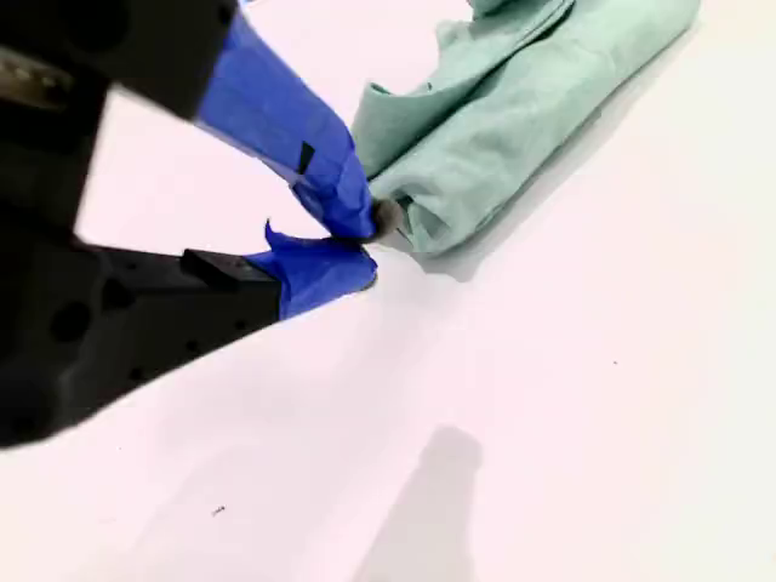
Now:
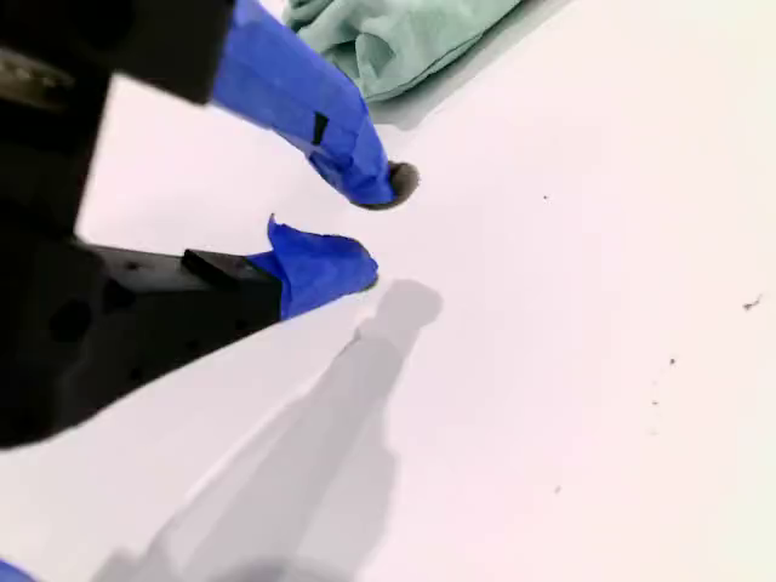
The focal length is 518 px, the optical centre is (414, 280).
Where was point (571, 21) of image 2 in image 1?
[606, 177]
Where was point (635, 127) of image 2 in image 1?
[694, 290]
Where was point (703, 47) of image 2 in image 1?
[745, 207]
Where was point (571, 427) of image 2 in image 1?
out of view
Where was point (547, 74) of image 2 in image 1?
[592, 230]
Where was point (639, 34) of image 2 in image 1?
[676, 191]
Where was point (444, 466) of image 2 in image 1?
out of view
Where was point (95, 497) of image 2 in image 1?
out of view
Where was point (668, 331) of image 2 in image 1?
out of view
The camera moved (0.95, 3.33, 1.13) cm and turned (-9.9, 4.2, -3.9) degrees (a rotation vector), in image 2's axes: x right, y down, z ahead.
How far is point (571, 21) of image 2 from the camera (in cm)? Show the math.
Match in image 1: (606, 177)
Lens distortion: too large to triangulate
Depth by eye ≈ 23.2 cm
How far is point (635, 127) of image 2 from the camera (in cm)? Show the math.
Match in image 1: (694, 290)
Lens distortion: too large to triangulate
Depth by eye ≈ 17.4 cm
